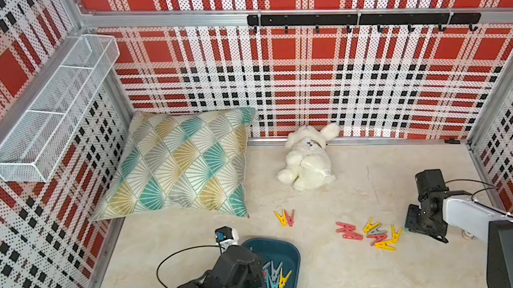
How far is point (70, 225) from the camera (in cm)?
89.4
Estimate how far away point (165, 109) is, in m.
1.193
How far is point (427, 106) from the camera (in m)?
1.194
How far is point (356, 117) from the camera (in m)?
1.242
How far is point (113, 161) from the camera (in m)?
1.103
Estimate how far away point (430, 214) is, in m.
0.767
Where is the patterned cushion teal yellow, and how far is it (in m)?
(186, 160), 0.958 m
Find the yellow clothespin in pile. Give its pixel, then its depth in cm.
(381, 244), 97.1 cm
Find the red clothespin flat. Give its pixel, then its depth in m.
(349, 230), 1.005 m
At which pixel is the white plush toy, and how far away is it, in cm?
(307, 167), 104.6 cm
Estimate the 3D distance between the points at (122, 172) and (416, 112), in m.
0.953
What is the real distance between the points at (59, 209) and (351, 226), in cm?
75.5
